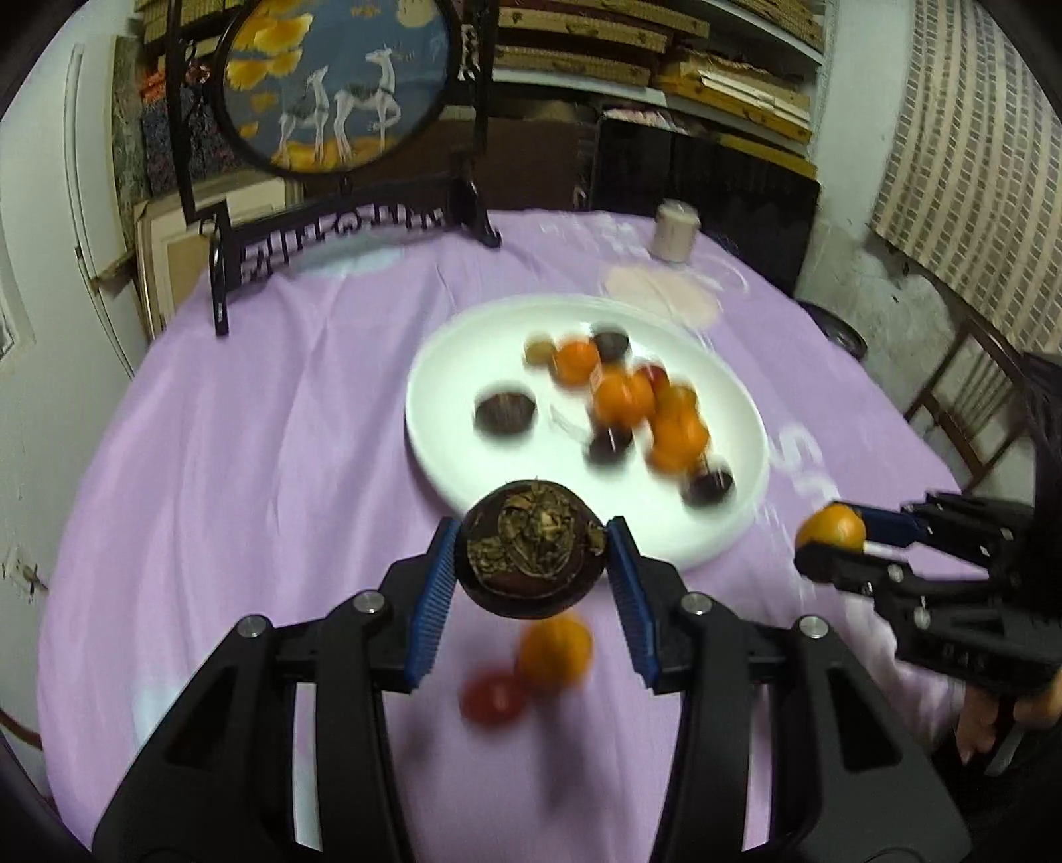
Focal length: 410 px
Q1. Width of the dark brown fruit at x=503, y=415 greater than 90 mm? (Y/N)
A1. N

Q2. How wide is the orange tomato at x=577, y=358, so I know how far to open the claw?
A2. 35 mm

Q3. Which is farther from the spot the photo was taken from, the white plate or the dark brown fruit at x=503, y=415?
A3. the white plate

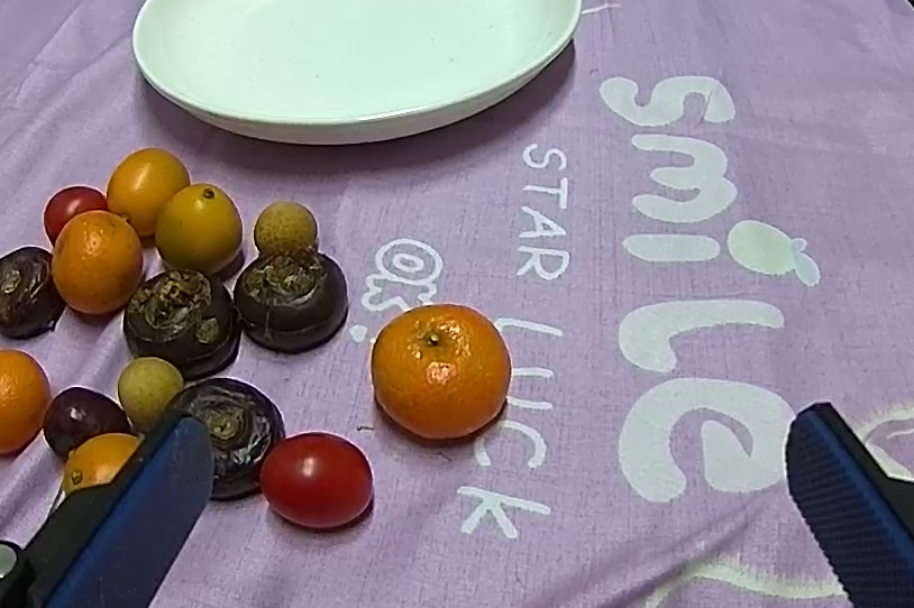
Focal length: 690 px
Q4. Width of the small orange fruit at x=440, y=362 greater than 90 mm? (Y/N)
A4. N

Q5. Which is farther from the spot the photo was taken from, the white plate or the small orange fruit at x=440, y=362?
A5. the white plate

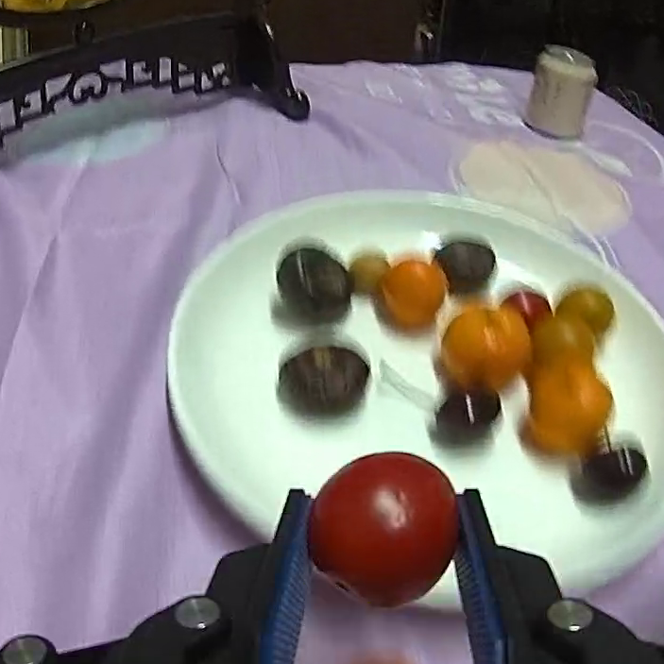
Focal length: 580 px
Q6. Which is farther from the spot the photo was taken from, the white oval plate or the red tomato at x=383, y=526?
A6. the white oval plate

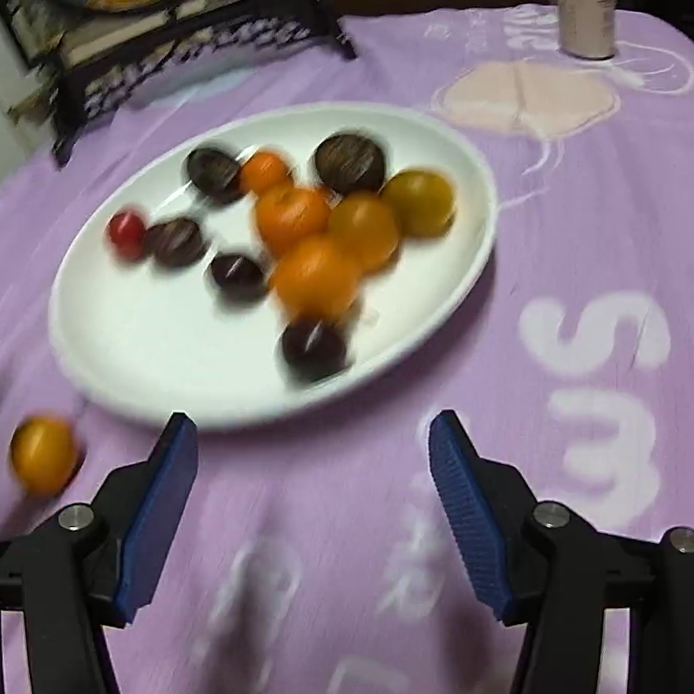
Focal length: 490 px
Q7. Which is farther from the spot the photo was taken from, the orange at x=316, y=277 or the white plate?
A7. the white plate

